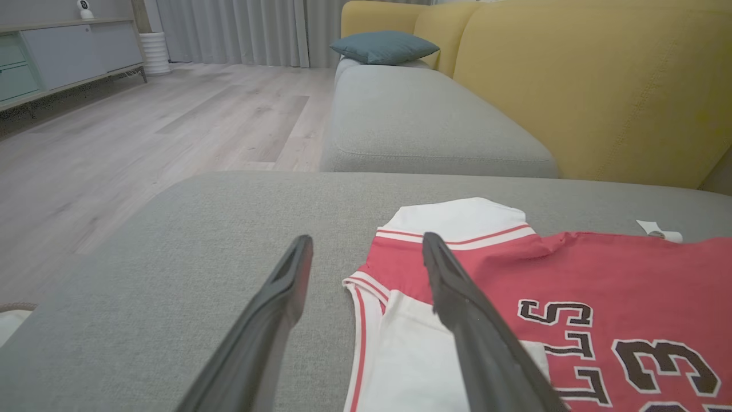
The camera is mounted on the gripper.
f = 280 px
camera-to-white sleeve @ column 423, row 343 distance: 203 mm
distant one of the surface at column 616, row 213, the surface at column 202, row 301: The surface at column 616, row 213
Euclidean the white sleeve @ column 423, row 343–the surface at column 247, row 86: 2792 mm
